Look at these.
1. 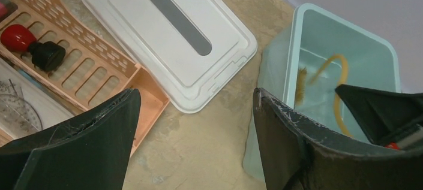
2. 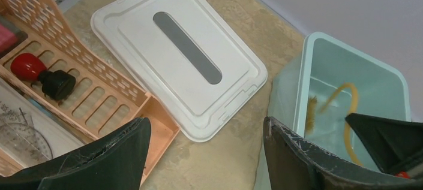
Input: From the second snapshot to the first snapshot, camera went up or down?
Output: down
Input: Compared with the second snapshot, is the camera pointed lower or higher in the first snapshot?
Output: lower
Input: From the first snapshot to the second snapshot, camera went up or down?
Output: up
